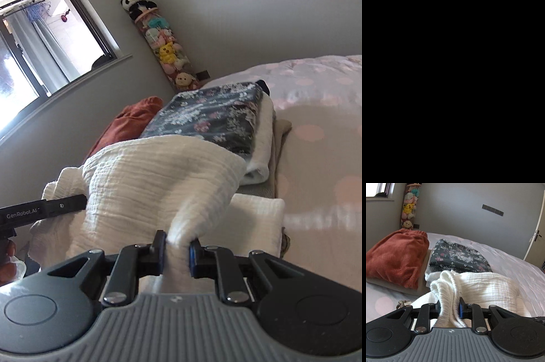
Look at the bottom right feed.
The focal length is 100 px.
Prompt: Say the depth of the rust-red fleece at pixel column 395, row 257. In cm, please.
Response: Depth: 30.3 cm.

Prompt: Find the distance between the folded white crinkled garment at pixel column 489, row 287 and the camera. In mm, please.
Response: I'd say 153 mm.

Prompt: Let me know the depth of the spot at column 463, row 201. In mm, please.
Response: Its depth is about 1528 mm.

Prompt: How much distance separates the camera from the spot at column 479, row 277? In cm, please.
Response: Its depth is about 15.9 cm.

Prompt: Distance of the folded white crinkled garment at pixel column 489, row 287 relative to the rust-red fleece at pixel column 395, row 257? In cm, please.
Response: 30.4 cm or so.

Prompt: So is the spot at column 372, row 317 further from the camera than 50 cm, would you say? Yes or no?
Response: No

